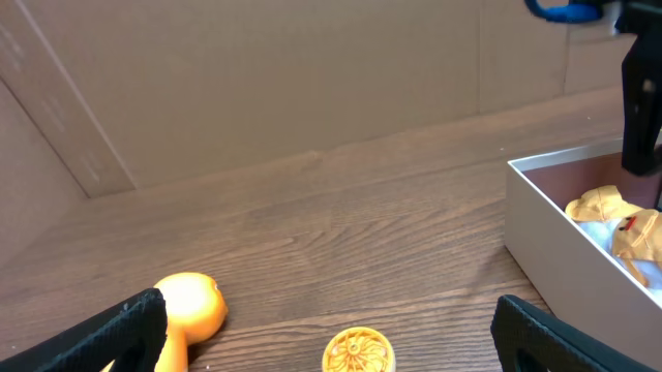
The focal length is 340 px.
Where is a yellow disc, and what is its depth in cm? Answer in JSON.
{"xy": [359, 349], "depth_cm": 23.7}
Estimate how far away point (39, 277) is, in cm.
45.7
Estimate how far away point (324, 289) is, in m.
0.32
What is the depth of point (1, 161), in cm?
53.5
